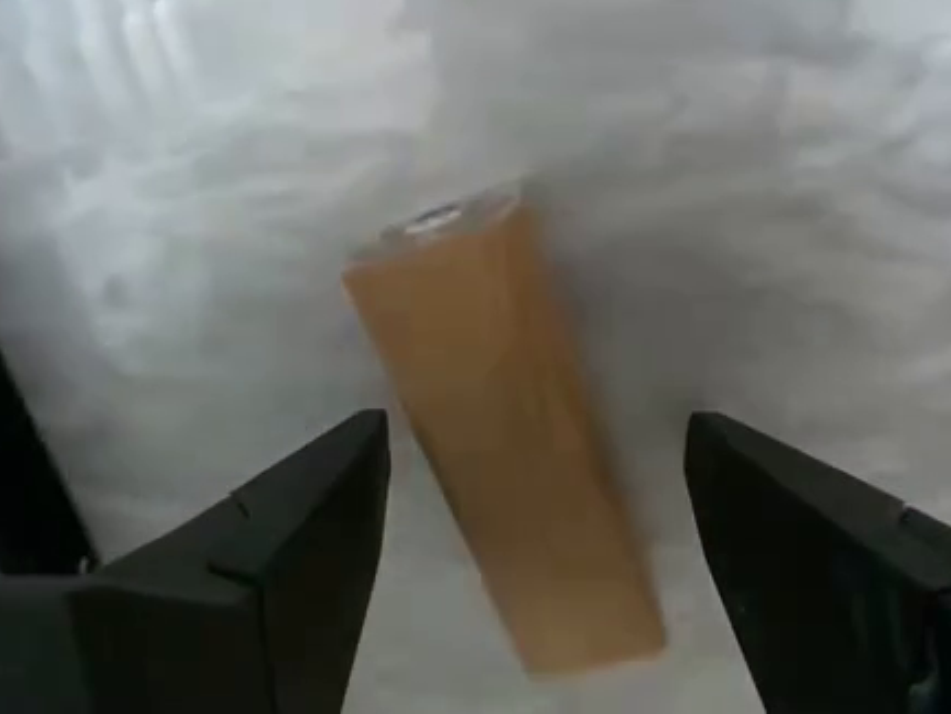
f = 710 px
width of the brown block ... 2.5 centimeters
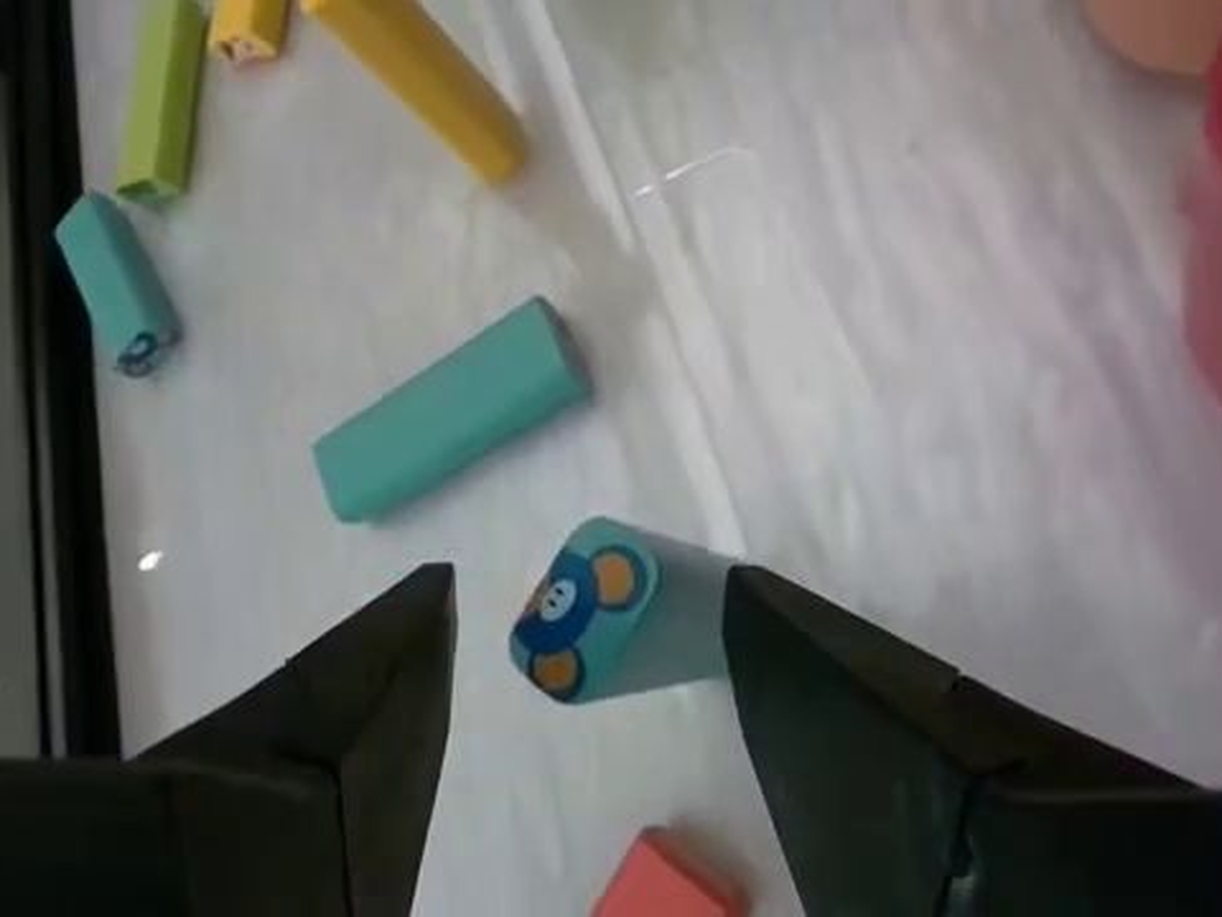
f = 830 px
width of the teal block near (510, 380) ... 2.5 centimeters
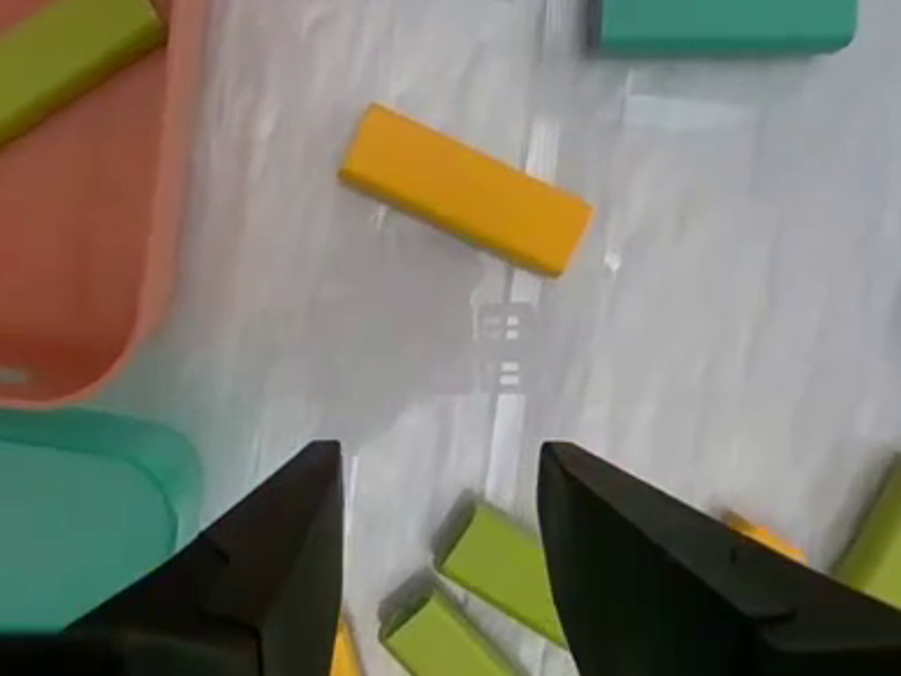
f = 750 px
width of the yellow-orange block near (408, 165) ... 2.5 centimeters
